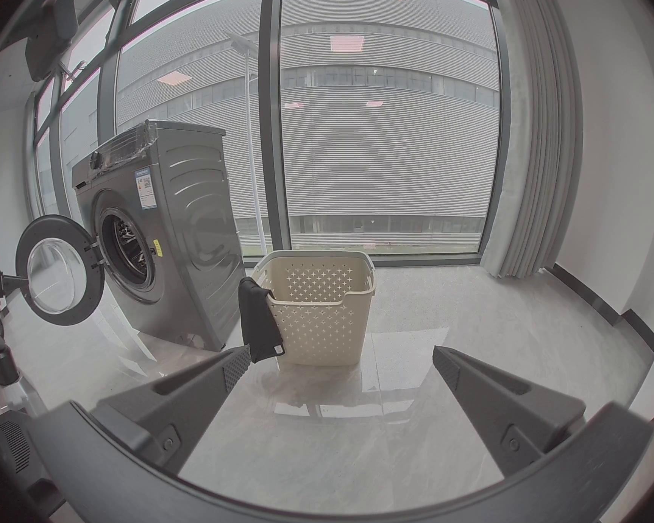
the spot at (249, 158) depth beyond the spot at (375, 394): 42.6 cm.
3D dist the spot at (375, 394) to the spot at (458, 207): 122.9 cm.
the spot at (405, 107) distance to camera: 87.6 cm.
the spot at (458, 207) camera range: 114.0 cm.
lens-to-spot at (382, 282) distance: 112.4 cm.
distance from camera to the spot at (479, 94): 75.7 cm.
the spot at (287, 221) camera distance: 123.1 cm.
